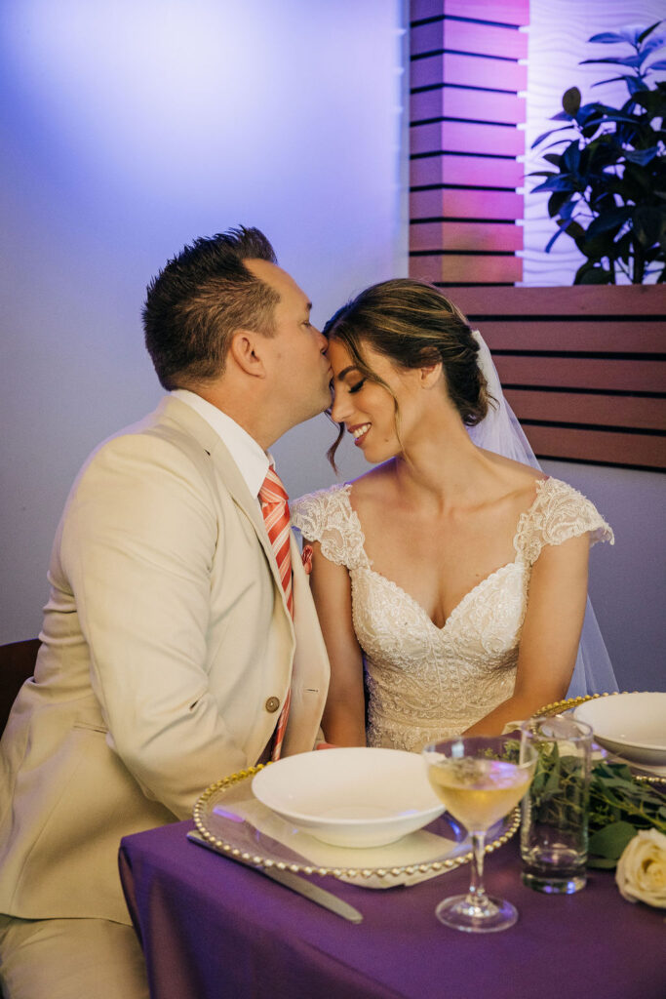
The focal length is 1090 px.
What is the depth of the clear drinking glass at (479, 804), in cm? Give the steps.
Edges: (477, 737), (491, 933)
Actual size across the view: about 19.8 cm
Size in the image = sqrt((491 - 477)^2 + (933 - 737)^2) = 196 px
Depth = focal length * actual size / size in the image = 1090 * 19.8 / 196 = 110.1 cm
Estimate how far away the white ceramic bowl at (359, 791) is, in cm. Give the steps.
Edges: (256, 799), (435, 793)
Actual size across the view: about 21.7 cm
Size in the image = sqrt((435 - 256)^2 + (799 - 793)^2) = 179 px
Depth = focal length * actual size / size in the image = 1090 * 21.7 / 179 = 132.1 cm
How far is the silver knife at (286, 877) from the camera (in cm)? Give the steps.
Edges: (190, 831), (363, 918)
Actual size across the view: about 20.4 cm
Size in the image = sqrt((363 - 190)^2 + (918 - 831)^2) = 194 px
Depth = focal length * actual size / size in the image = 1090 * 20.4 / 194 = 114.6 cm
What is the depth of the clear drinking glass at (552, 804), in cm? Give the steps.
Edges: (560, 714), (553, 894)
Actual size across the view: about 19.5 cm
Size in the image = sqrt((560 - 553)^2 + (894 - 714)^2) = 180 px
Depth = focal length * actual size / size in the image = 1090 * 19.5 / 180 = 118.1 cm
